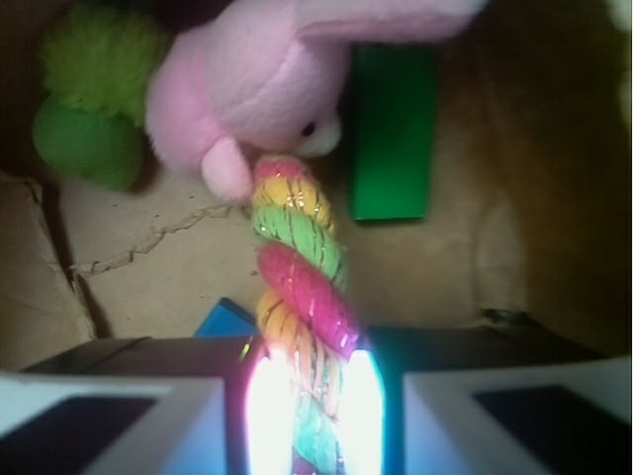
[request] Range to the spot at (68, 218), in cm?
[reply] 13.6 cm.
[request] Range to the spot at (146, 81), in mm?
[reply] The depth is 101 mm.
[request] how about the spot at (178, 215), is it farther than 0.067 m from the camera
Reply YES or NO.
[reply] YES
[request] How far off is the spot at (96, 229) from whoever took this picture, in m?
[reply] 0.137 m or so.
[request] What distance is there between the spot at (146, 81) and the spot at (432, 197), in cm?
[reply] Somewhere around 11.7 cm.
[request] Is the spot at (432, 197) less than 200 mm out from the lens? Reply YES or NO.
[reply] YES
